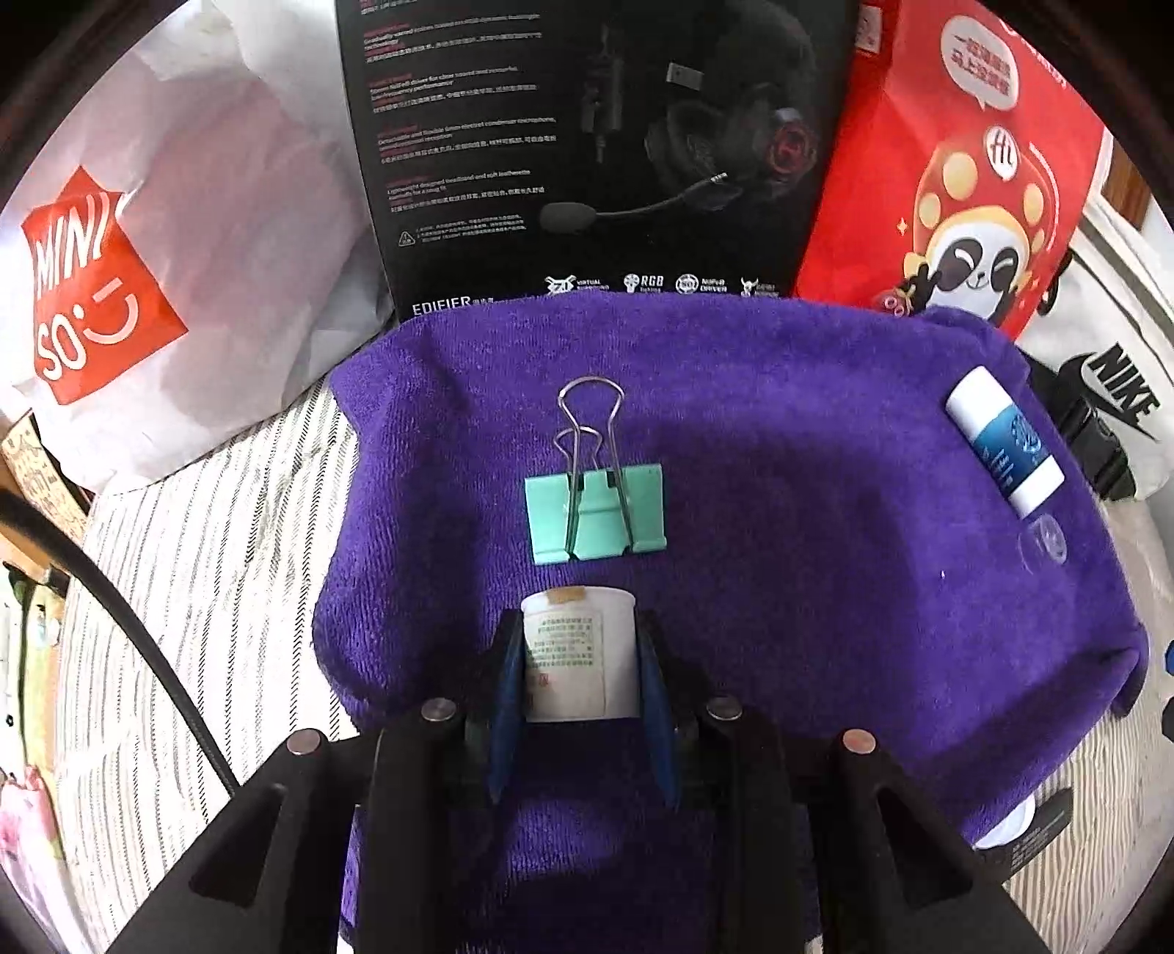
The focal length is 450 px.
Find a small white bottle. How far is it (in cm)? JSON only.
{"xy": [577, 652], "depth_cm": 9.7}
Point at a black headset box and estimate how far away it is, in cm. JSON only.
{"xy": [587, 147], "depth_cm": 13.5}
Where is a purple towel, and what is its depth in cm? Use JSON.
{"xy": [807, 514], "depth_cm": 14.7}
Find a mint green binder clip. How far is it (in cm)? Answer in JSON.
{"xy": [594, 514], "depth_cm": 13.1}
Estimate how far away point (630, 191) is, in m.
0.154
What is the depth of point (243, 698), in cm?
11.4
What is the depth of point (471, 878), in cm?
8.4
